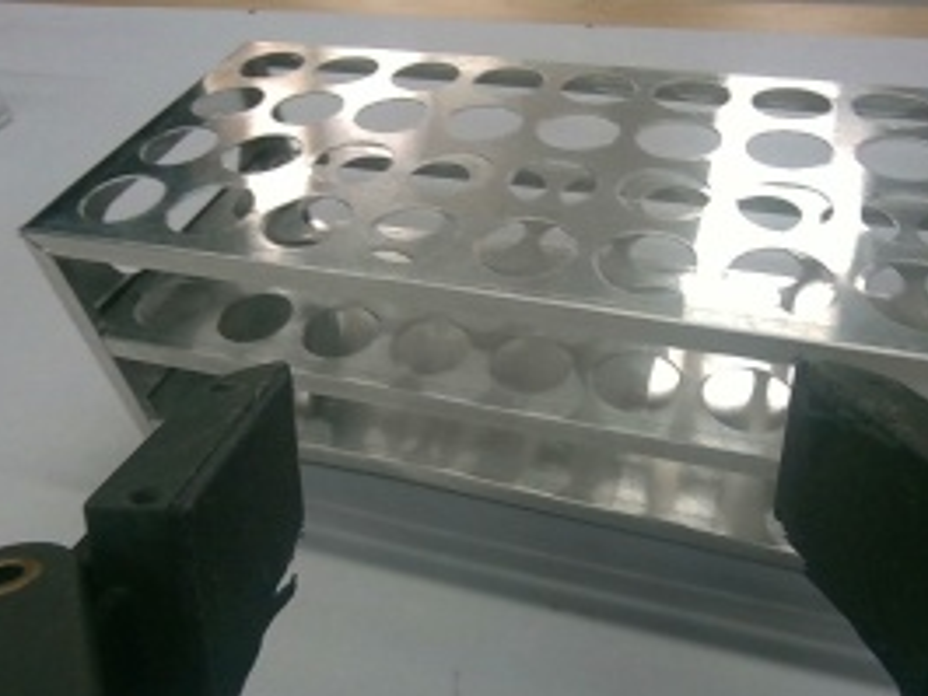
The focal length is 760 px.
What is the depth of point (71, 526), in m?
0.200
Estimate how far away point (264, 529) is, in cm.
8.7
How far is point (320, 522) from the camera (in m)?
0.196
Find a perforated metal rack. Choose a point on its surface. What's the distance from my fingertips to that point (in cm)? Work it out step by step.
Where the fingertips would meet: pixel (546, 463), depth ≈ 11.2 cm
Perforated metal rack: pixel (541, 253), depth ≈ 14.5 cm
Ahead = object depth − fingertip depth = 14.5 − 11.2 = 3.3 cm
Right of the fingertips ≈ 0.2 cm
Down from the fingertips ≈ -3.8 cm
Distance = √(ahead² + right² + down²) = √(3.3² + 0.2² + (-3.8)²) = 5.0 cm
